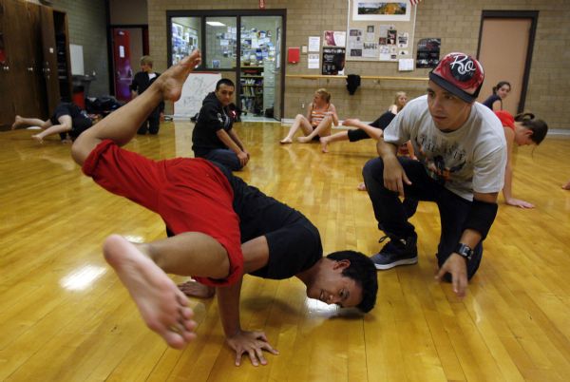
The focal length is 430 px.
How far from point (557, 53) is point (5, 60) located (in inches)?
383

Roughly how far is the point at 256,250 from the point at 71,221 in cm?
174

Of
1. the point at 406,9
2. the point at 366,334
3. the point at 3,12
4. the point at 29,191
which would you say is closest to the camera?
the point at 366,334

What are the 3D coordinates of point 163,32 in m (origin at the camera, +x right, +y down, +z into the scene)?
(-2.59, -3.38, 9.16)

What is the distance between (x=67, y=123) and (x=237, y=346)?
5.14 meters

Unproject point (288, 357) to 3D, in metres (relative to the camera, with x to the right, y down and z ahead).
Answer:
(0.01, 0.53, 1.37)

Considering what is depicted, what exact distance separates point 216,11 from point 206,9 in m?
0.20

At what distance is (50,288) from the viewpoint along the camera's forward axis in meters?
1.74

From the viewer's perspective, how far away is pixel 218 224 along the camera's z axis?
1.16 m

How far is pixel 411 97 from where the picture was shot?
8.61 metres

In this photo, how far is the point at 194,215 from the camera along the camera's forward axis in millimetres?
1164

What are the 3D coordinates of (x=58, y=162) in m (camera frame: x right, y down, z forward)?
(-2.32, -0.29, 4.39)

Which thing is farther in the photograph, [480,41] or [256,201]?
[480,41]

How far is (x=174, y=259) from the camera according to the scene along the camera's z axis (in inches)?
39.3

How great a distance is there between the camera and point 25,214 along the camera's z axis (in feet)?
8.82

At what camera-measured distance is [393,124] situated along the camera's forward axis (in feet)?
6.63

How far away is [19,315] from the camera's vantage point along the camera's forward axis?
154 centimetres

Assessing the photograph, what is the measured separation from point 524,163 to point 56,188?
5.08 meters

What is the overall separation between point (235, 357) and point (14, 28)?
25.2 feet

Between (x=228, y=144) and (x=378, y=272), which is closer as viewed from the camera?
(x=378, y=272)

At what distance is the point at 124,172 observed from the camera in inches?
52.9

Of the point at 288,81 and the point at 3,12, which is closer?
the point at 3,12

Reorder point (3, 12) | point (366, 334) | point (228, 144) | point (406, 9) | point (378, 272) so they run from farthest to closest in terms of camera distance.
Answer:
point (406, 9), point (3, 12), point (228, 144), point (378, 272), point (366, 334)
